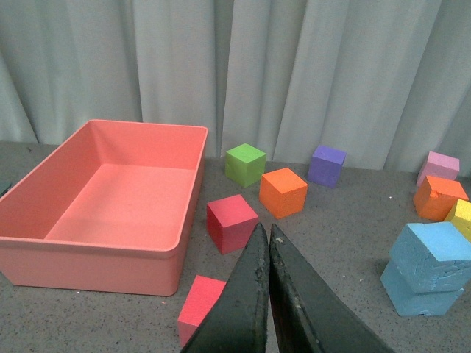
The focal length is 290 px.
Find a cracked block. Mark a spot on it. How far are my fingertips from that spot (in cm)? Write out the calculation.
Where the fingertips would meet: pixel (264, 234), depth ≈ 10.2 cm
Cracked block: pixel (430, 254), depth ≈ 32.6 cm
Ahead = object depth - fingertip depth = 32.6 - 10.2 = 22.4 cm
Right of the fingertips ≈ 20.9 cm
Down from the fingertips ≈ 6.4 cm
Distance = √(ahead² + right² + down²) = √(22.4² + 20.9² + 6.4²) = 31.3 cm
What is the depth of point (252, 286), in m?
0.070
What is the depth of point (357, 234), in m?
0.517
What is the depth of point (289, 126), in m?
0.649
